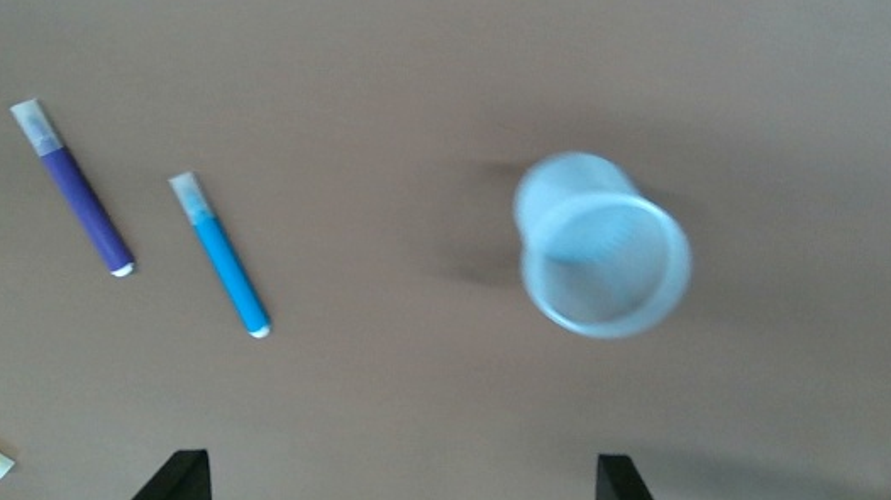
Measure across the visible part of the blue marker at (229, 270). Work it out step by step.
Actual span ~ 13.2 cm
Endpoints: (180, 175), (264, 336)
Span in pixels = sqrt((264 - 180)**2 + (336 - 175)**2) = 182 px
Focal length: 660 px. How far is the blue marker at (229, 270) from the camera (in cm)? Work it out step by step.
Depth = focal length * actual span / span in pixels = 660 * 13.2 / 182 = 47.9 cm
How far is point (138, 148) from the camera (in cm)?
44.4
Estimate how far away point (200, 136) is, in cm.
44.1
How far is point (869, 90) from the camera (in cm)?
43.3
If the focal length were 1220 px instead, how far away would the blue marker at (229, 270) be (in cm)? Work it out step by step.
Depth = focal length * actual span / span in pixels = 1220 * 13.2 / 182 = 88.5 cm
